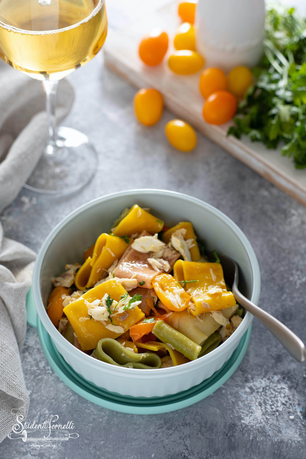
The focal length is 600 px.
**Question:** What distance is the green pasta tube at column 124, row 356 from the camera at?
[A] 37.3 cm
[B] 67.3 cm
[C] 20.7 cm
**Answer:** A

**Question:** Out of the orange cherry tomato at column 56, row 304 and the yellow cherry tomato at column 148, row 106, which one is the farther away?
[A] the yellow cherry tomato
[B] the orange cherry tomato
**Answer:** A

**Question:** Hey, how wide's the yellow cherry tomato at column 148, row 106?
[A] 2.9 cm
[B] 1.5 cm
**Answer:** A

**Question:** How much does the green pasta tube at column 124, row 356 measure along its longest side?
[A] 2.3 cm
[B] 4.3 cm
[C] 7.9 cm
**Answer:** B

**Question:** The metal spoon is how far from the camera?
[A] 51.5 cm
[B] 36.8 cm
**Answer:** B

